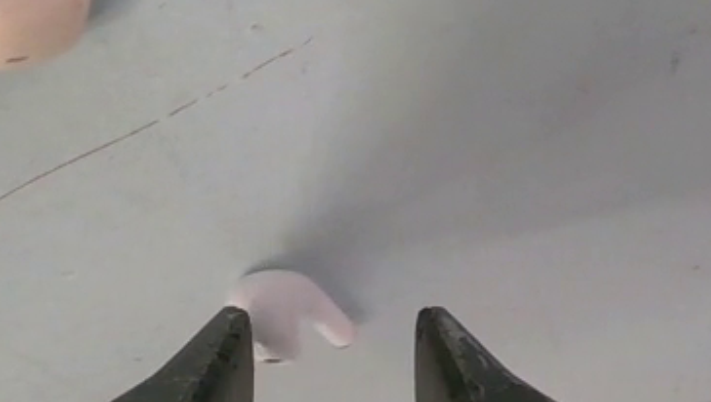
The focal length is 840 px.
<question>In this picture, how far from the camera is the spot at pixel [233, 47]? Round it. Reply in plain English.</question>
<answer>That's 0.13 m.</answer>
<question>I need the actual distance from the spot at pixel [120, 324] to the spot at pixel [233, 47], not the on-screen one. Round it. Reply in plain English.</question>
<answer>Roughly 0.07 m in a straight line.</answer>
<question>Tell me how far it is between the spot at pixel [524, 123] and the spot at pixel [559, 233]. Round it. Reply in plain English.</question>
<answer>I get 0.03 m.</answer>
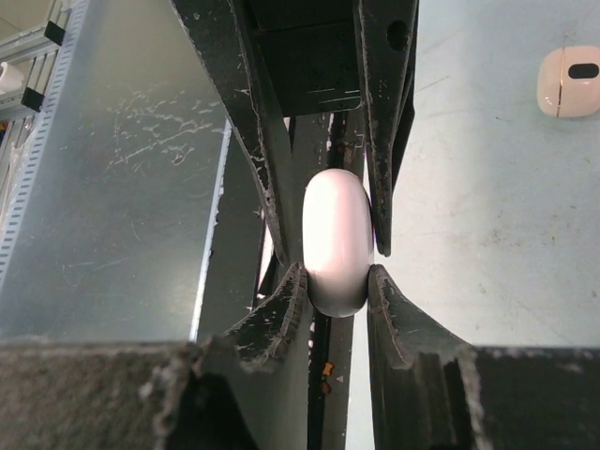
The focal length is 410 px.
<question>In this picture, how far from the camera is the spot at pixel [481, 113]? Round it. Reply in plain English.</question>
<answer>That's 0.31 m.</answer>
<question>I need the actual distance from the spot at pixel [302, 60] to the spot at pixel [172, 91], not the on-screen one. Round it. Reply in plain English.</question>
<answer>Roughly 0.39 m in a straight line.</answer>
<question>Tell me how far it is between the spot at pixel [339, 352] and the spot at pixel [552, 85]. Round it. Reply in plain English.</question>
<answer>I get 0.26 m.</answer>
